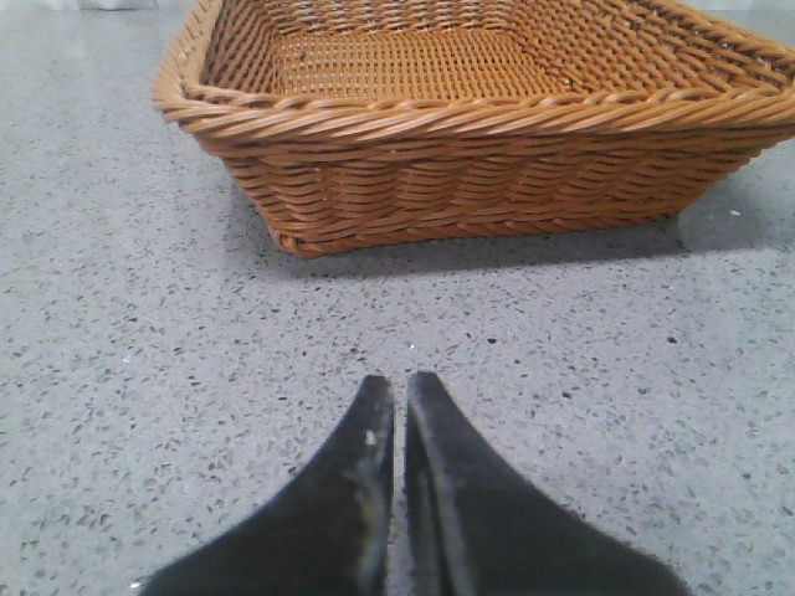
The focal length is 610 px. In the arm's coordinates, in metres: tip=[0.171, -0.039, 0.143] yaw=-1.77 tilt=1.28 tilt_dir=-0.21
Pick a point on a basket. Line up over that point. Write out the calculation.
Basket: pixel (370, 123)
Going straight down, the gripper lands at: (385, 552)
Gap right in the image ≈ -0.008 m
Gap up in the image ≈ 0.097 m
Image right, in the arm's axes = (cos(yaw), sin(yaw)) = (cos(-1.77), sin(-1.77)) = (-0.198, -0.980)
Image up, in the arm's axes = (-sin(yaw), cos(yaw)) = (0.980, -0.198)
Move = gap right · image right + gap up · image up = -0.008 · (-0.198, -0.980) + 0.097 · (0.980, -0.198) = (0.097, -0.011) m
Target = tip + move = (0.171, -0.039) + (0.097, -0.011) = (0.268, -0.050) m
Length of the move = √(0.097² + (-0.011)²) = 0.098 m
Lined up to begin with (within 0.02 m)? 0.098 ≥ 0.02, so no
